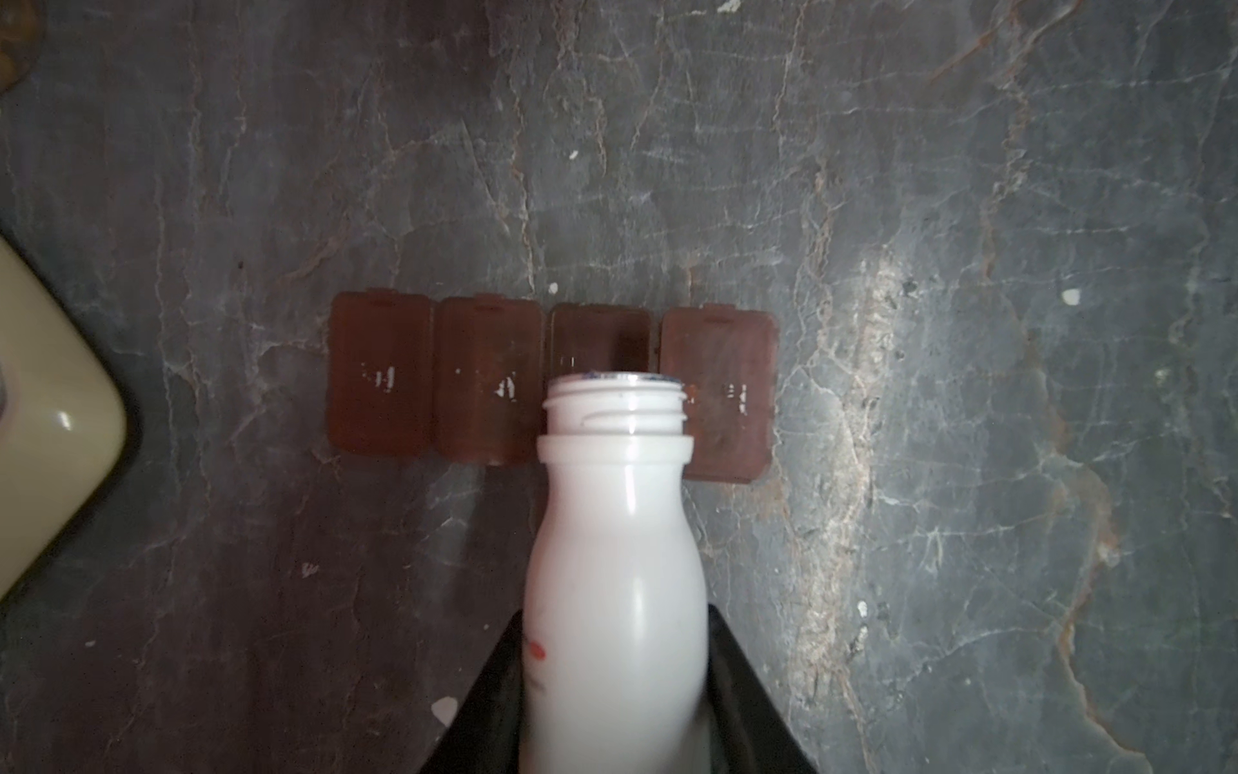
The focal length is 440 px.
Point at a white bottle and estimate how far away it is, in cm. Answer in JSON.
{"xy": [616, 624], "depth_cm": 6.7}
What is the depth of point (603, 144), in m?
0.13
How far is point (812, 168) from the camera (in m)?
0.13
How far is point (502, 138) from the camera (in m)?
0.14
